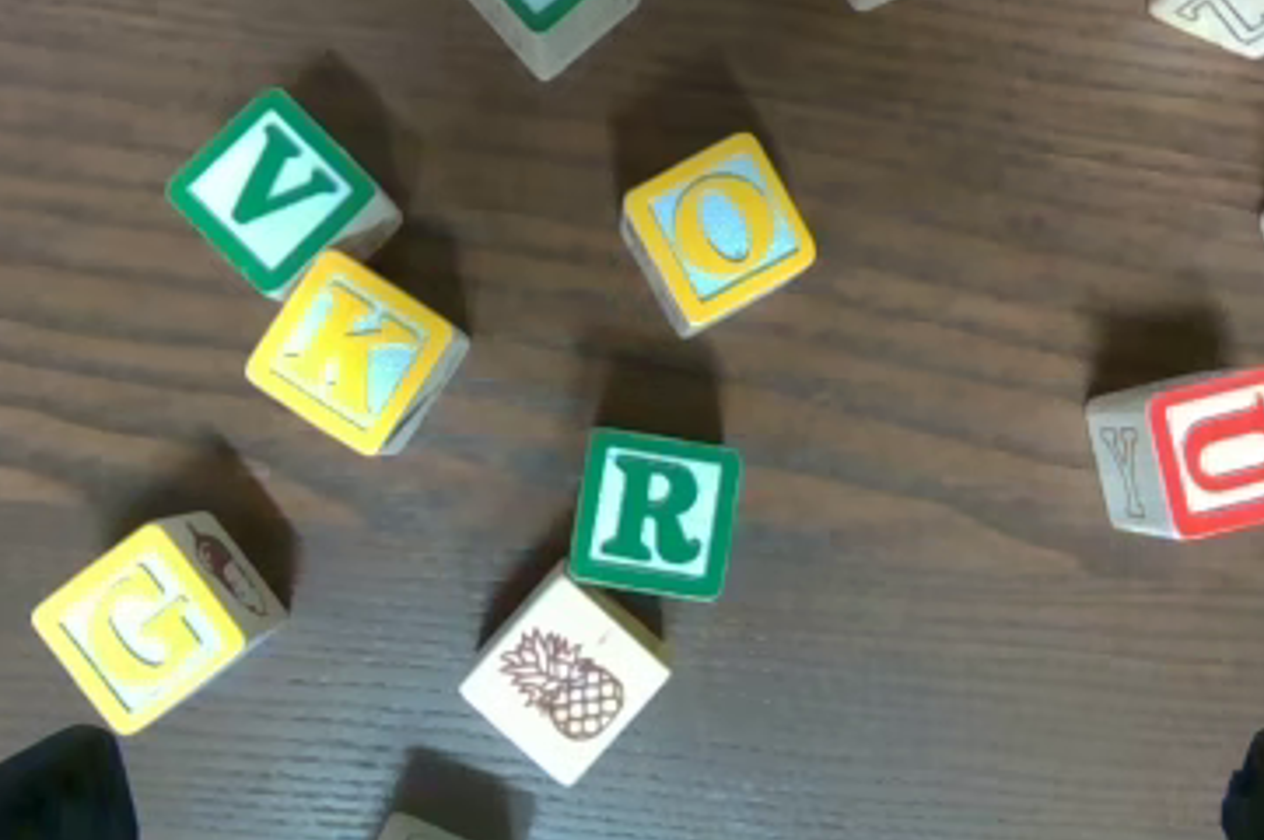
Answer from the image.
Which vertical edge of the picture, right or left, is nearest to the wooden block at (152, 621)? left
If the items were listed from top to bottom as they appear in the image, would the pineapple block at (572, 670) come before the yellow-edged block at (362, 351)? no
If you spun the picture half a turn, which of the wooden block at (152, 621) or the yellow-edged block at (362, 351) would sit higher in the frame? the wooden block
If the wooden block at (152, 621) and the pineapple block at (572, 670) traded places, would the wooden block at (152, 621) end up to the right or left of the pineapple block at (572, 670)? right
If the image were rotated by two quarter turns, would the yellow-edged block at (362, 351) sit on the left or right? right
